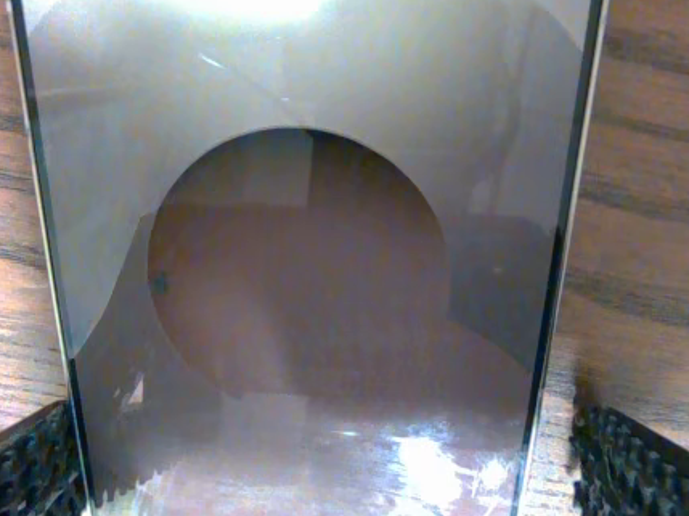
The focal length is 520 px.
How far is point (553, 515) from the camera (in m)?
0.102
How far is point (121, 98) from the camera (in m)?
0.071
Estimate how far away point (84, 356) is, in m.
0.084
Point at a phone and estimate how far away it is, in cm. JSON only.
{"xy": [305, 118], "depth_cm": 7.1}
